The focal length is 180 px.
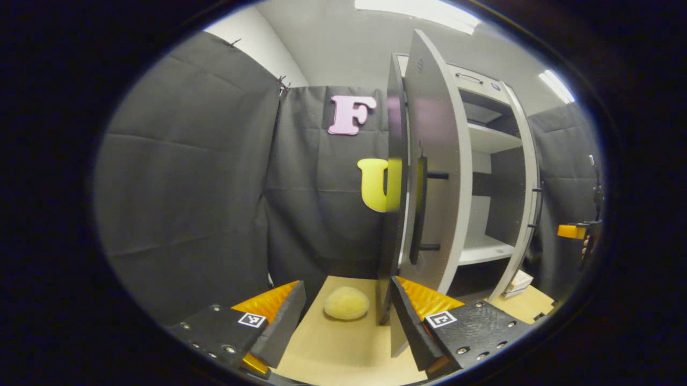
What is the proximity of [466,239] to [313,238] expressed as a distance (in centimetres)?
76.5

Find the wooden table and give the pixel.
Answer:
[333,349]

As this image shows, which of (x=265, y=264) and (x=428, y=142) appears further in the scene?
(x=265, y=264)

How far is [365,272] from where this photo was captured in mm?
917

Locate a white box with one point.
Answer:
(518, 280)

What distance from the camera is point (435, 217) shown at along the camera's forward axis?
9.15 inches

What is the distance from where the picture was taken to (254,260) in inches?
28.78

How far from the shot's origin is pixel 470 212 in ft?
2.055

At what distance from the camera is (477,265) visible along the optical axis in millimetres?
615

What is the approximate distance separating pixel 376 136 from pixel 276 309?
98.0cm

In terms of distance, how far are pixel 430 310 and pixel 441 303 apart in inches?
0.45

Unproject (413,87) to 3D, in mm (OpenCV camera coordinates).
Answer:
(166, -289, 304)

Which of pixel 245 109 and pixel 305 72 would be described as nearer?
pixel 245 109

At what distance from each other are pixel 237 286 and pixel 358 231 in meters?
0.704

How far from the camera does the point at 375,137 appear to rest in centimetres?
91.4

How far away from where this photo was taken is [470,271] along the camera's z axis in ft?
1.991

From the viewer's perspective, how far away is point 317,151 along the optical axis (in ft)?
2.992

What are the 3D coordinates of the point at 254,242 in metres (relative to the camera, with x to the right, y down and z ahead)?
(-0.449, 0.267, 0.752)

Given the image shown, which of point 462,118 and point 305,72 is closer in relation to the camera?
point 462,118
